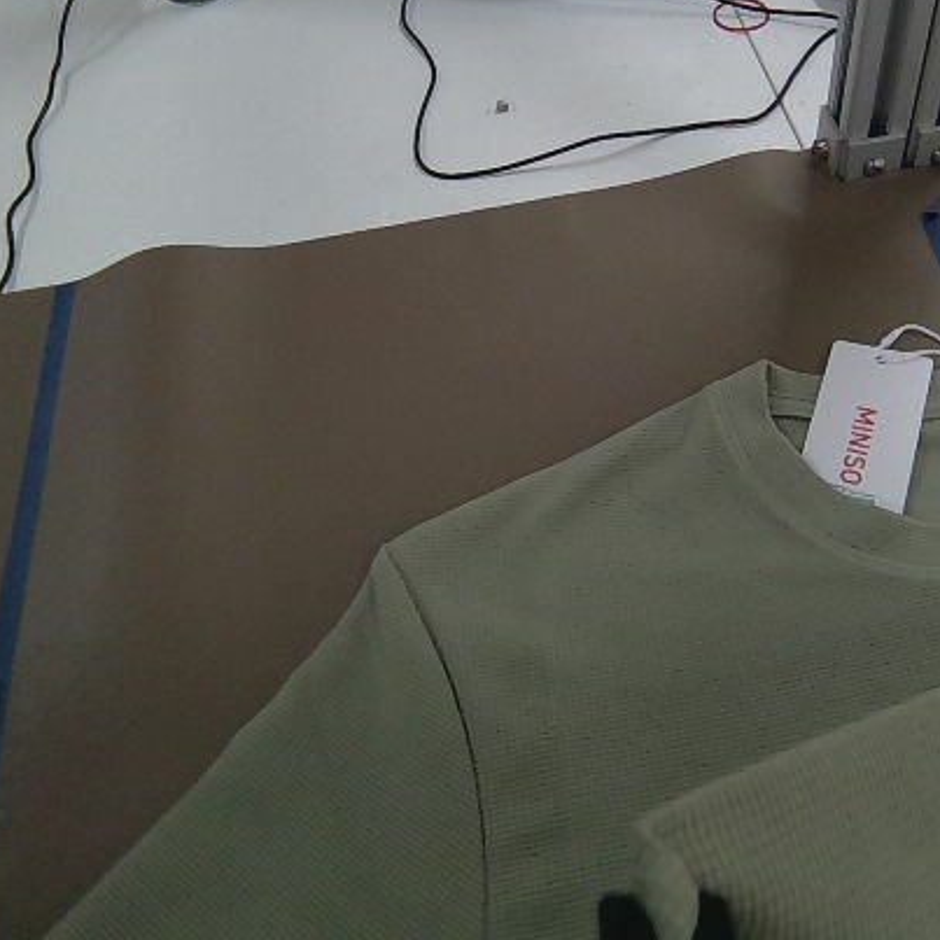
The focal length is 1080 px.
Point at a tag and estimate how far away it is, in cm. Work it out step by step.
Location: (875, 390)
Opposite edges: (815, 413), (918, 435)
Apparent size = sqrt((918 - 815)**2 + (435 - 413)**2) = 105 px
Real size ~ 4.0 cm
Distance from the camera = focal length * real size / apparent size = 1080 * 4.0 / 105 = 41.1 cm
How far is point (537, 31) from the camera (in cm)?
79.5
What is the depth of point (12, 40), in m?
0.840
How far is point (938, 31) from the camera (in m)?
0.455
